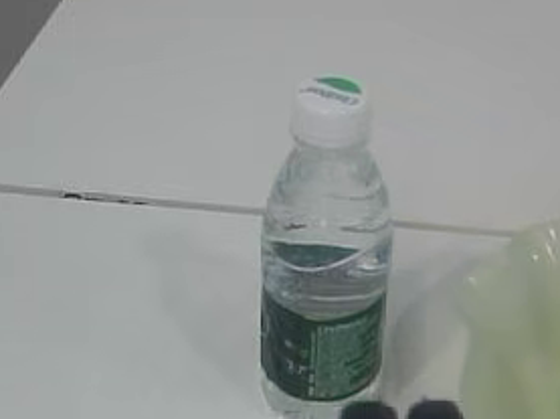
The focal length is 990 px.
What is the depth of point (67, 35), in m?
0.775
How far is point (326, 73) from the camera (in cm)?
75.8
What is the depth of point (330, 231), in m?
0.408
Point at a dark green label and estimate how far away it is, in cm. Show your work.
Location: (322, 347)
Endpoints: (261, 344), (380, 351)
Apparent span = √((380 - 261)² + (351 - 344)²) = 119 px
Physical span ≈ 5.4 cm
Distance = focal length × physical span / apparent span = 990 × 5.4 / 119 = 44.9 cm
